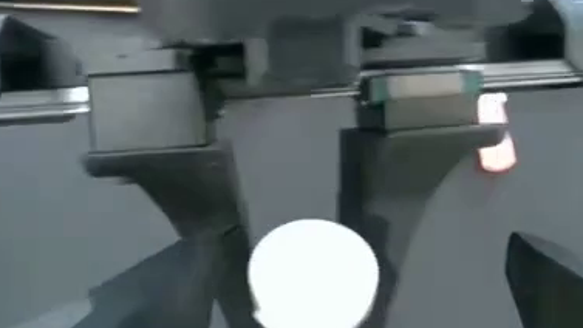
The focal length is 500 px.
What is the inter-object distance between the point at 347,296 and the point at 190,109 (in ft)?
0.165

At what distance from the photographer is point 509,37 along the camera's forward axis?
0.123 m

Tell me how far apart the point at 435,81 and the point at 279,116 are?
258 mm

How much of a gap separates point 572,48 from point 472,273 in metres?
0.225

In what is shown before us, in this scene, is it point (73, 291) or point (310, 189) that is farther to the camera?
point (310, 189)

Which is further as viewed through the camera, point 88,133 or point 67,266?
point 88,133

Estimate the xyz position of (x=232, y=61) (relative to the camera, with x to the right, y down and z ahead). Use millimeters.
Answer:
(-13, -24, 118)

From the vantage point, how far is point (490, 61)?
0.121 meters

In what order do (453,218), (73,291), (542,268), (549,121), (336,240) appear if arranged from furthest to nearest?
(549,121) > (453,218) > (73,291) > (336,240) > (542,268)

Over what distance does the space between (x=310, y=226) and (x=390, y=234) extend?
2.2 cm

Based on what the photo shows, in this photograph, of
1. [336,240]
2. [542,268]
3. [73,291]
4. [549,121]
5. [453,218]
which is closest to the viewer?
[542,268]

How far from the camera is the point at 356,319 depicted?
9.9 cm

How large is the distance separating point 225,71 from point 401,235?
5.8 centimetres

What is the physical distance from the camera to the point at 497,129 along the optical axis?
111 mm

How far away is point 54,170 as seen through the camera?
0.326m

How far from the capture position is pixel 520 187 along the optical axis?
0.343m

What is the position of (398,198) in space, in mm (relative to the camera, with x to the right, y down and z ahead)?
(26, 8, 120)

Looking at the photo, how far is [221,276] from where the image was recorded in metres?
0.121

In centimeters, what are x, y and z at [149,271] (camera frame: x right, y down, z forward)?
(-2.4, 1.8, 8.6)

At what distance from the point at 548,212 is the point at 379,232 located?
10.28 inches

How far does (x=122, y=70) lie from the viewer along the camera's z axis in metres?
0.104

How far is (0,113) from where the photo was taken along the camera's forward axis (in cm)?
10.0
